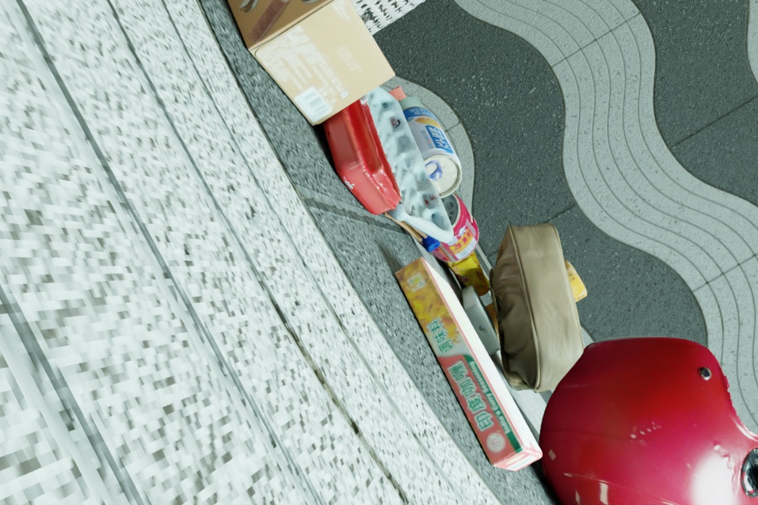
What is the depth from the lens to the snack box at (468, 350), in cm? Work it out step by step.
Opposite edges: (414, 261), (522, 469)
Actual size across the line of sight ≈ 17.2 cm
Apparent size = √((522 - 414)² + (469 - 261)²) = 234 px
Focal length ≈ 730 px
Depth = focal length · actual size / apparent size = 730 · 17.2 / 234 = 53.7 cm
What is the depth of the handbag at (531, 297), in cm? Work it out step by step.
Opposite edges: (525, 225), (547, 391)
Actual size across the line of sight ≈ 20.4 cm
Apparent size = √((547 - 525)² + (391 - 225)²) = 167 px
Depth = focal length · actual size / apparent size = 730 · 20.4 / 167 = 89.2 cm
